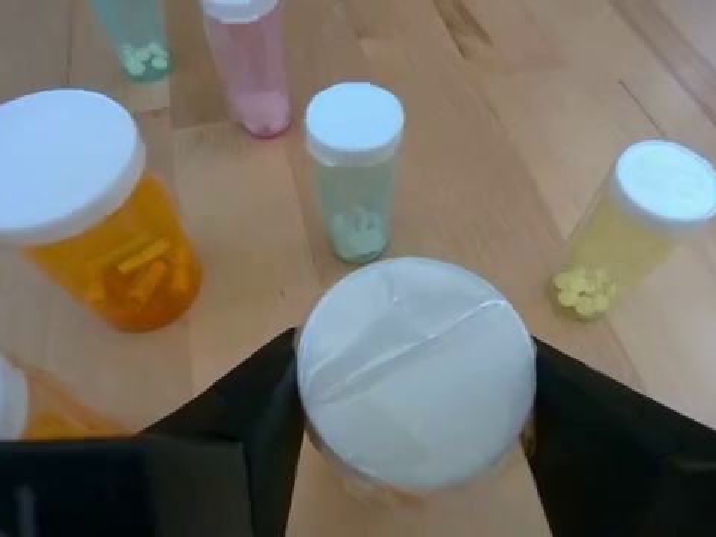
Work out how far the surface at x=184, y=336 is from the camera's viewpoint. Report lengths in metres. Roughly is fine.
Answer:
0.17
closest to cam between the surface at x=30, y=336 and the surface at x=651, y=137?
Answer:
surface at x=30, y=336
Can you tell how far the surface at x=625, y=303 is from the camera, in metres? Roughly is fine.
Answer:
0.17
